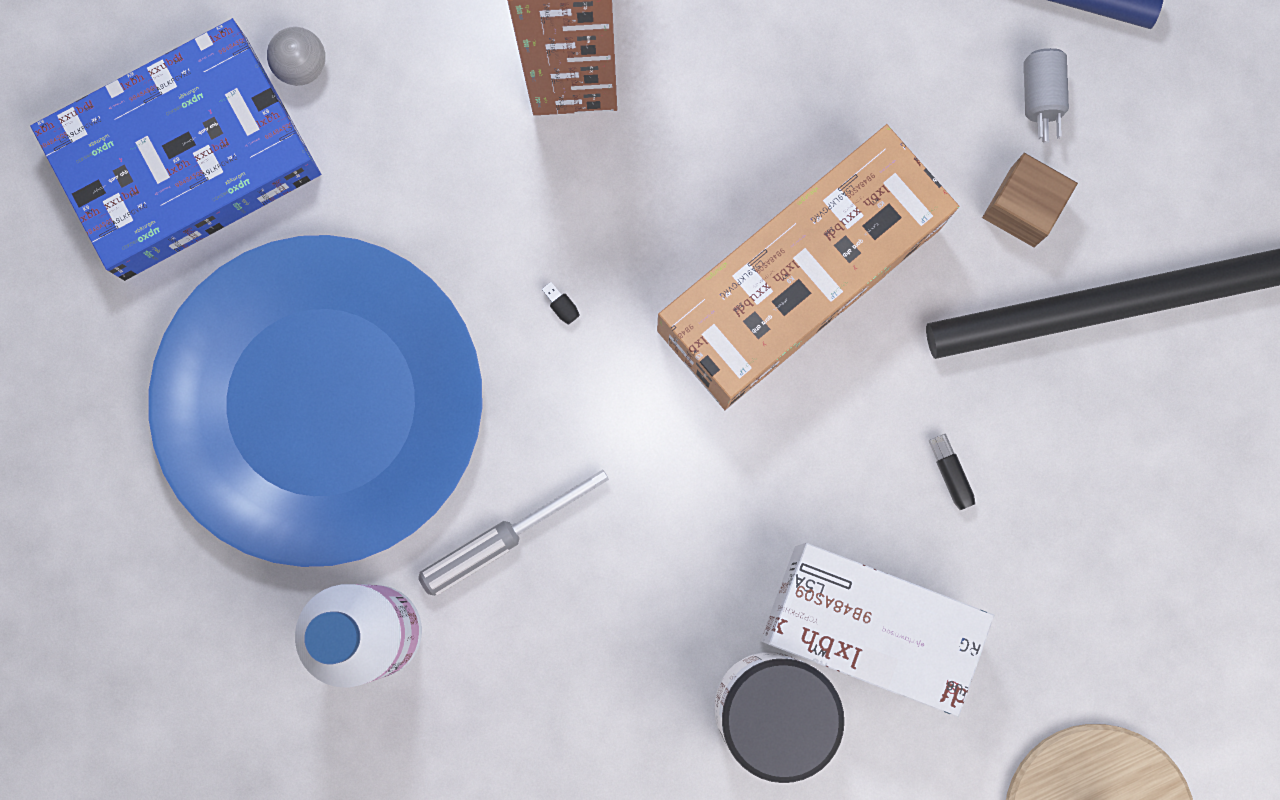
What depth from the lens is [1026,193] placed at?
106.7 centimetres

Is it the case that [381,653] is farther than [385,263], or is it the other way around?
[385,263]

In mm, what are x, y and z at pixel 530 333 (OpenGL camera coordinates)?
(-75, 46, -1098)

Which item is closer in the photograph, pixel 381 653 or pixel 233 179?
pixel 381 653

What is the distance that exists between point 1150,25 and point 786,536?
43.6cm

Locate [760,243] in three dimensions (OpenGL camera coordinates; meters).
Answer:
(0.078, 0.101, -1.032)

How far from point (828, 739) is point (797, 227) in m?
0.324

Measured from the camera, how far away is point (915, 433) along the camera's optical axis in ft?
3.574

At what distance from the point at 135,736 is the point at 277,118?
1.392 feet

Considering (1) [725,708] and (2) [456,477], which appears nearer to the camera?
(1) [725,708]

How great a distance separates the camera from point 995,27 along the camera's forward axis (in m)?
1.124

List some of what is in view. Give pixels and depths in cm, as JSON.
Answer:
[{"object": "screwdriver", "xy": [494, 542], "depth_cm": 106.1}, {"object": "plate", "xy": [315, 400], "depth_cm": 108.8}]

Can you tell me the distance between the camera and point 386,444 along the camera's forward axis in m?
1.084

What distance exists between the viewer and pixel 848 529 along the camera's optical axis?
1082 millimetres

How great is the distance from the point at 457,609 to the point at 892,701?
0.298 metres

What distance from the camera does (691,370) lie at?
1.088 meters

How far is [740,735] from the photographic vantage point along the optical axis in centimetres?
95.7

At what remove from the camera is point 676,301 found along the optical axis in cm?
102.8
